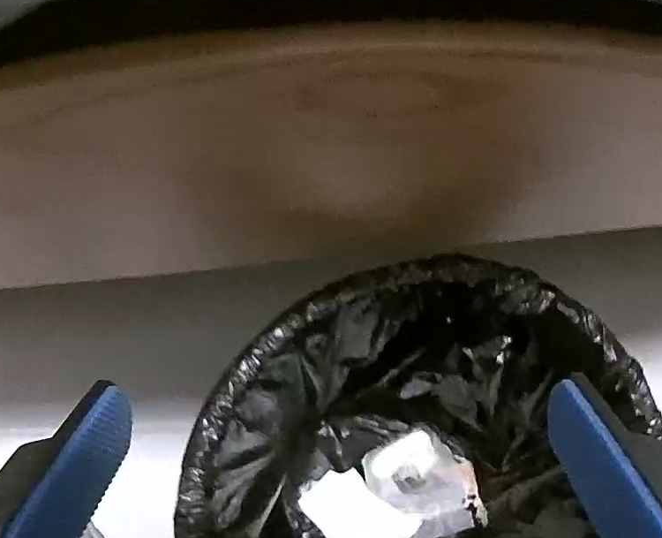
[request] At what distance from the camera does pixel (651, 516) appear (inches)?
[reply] I'd say 2.7 inches.
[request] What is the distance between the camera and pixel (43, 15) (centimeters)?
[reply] Approximately 13.8 centimeters.
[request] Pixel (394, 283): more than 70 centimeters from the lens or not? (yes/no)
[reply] no
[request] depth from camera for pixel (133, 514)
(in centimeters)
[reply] The camera is 47.9 centimeters from pixel (133, 514).
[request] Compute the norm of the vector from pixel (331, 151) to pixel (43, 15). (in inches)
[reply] Roughly 4.6 inches in a straight line.
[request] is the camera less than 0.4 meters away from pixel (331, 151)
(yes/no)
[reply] yes
